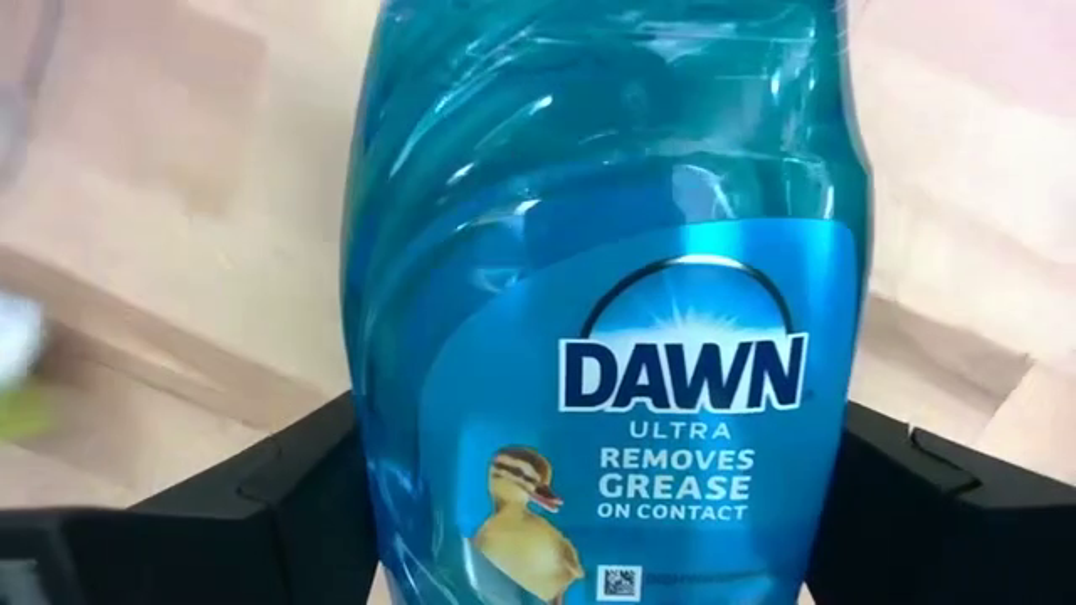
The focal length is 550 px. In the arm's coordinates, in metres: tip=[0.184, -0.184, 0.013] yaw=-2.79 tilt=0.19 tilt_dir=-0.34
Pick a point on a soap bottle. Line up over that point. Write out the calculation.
Soap bottle: pixel (607, 320)
Where the gripper would land: (587, 390)
Error right in the picture ≈ 0.003 m
Error up in the picture ≈ 0.026 m
Picture right, in the arm's axes = (cos(yaw), sin(yaw)) = (cos(-2.79), sin(-2.79)) = (-0.939, -0.344)
Picture up, in the arm's axes = (-sin(yaw), cos(yaw)) = (0.344, -0.939)
Move = error right × picture right + error up × picture up = 0.003 × (-0.939, -0.344) + 0.026 × (0.344, -0.939) = (0.006, -0.025) m
New position = tip + move = (0.184, -0.184) + (0.006, -0.025) = (0.190, -0.209) m
Distance to move = √(0.006² + (-0.025)²) = 0.026 m
Lined up already (within 0.02 m)? 0.026 ≥ 0.02, so no
